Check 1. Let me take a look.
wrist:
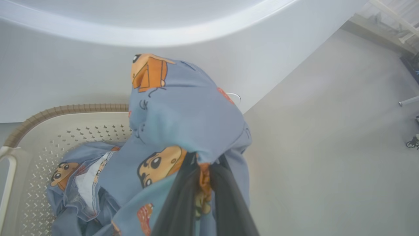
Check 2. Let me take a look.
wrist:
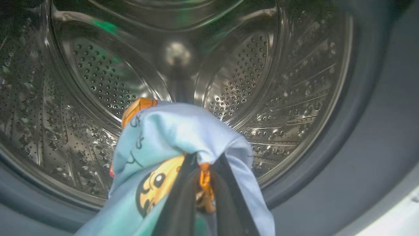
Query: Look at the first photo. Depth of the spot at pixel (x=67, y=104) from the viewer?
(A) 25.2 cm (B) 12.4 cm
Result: (A) 25.2 cm
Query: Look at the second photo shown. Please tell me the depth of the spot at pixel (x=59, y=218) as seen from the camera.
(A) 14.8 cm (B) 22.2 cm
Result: (A) 14.8 cm
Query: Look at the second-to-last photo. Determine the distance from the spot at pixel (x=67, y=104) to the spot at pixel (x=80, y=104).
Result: 1.8 cm
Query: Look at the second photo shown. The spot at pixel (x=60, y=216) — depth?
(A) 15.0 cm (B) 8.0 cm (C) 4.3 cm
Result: (A) 15.0 cm
